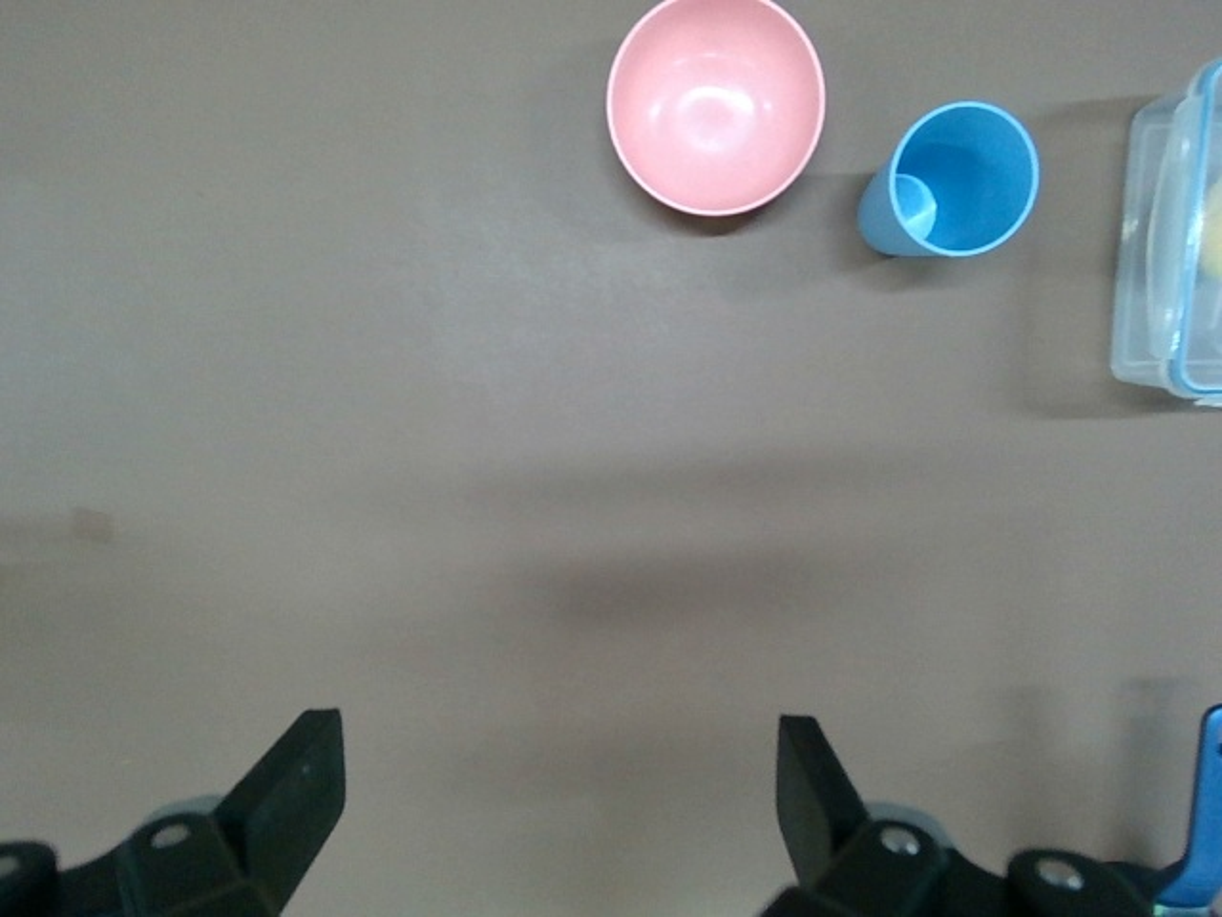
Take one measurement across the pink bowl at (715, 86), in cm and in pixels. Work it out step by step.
Real span: about 13.5 cm
Opposite edges: (608, 107), (823, 107)
Span in pixels = 823 - 608 = 215 px
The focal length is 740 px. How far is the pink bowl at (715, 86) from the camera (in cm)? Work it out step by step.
Distance = focal length * real span / span in pixels = 740 * 13.5 / 215 = 46.5 cm
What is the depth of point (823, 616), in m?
0.558
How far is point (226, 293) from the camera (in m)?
0.528
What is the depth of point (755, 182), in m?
0.487
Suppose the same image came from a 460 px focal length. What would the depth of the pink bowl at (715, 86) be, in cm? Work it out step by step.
Distance = focal length * real span / span in pixels = 460 * 13.5 / 215 = 28.9 cm
